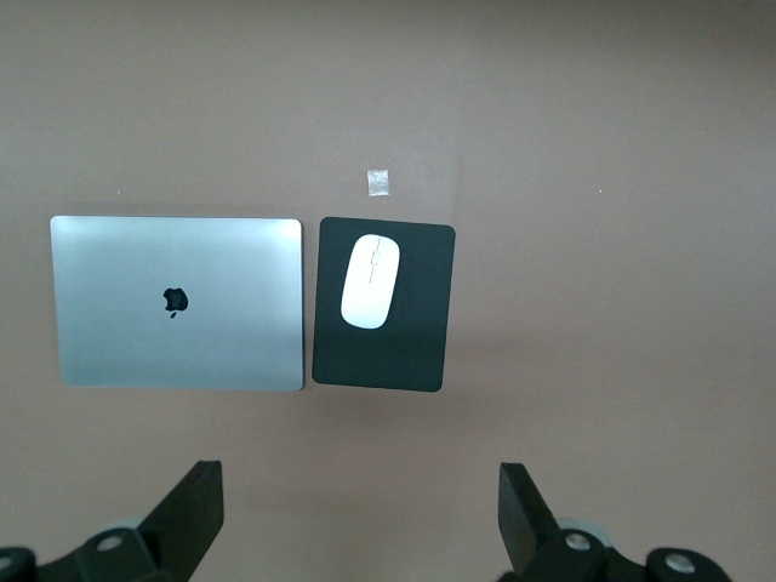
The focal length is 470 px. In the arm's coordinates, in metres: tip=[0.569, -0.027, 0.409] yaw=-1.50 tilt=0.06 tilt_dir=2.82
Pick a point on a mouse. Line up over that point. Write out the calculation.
Mouse: at (372, 267)
Going straight down, the gripper lands at: (392, 297)
Error right in the picture ≈ -0.022 m
Error up in the picture ≈ 0.037 m
Picture right, in the arm's axes = (cos(yaw), sin(yaw)) = (cos(-1.50), sin(-1.50)) = (0.071, -0.997)
Picture up, in the arm's axes = (-sin(yaw), cos(yaw)) = (0.997, 0.071)
Move = error right × picture right + error up × picture up = -0.022 × (0.071, -0.997) + 0.037 × (0.997, 0.071) = (0.035, 0.025) m
Target = tip + move = (0.569, -0.027) + (0.035, 0.025) = (0.604, -0.002) m
Length of the move = √(0.035² + 0.025²) = 0.043 m
Lined up to begin with (within 0.02 m)? 0.043 ≥ 0.02, so no
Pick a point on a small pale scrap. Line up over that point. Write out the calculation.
Small pale scrap: at (378, 176)
Going straight down, the gripper lands at: (392, 297)
Error right in the picture ≈ -0.014 m
Error up in the picture ≈ 0.144 m
Picture right, in the arm's axes = (cos(yaw), sin(yaw)) = (cos(-1.50), sin(-1.50)) = (0.071, -0.997)
Picture up, in the arm's axes = (-sin(yaw), cos(yaw)) = (0.997, 0.071)
Move = error right × picture right + error up × picture up = -0.014 × (0.071, -0.997) + 0.144 × (0.997, 0.071) = (0.143, 0.024) m
Target = tip + move = (0.569, -0.027) + (0.143, 0.024) = (0.712, -0.003) m
Length of the move = √(0.143² + 0.024²) = 0.145 m
Lined up to begin with (within 0.02 m)? 0.145 ≥ 0.02, so no
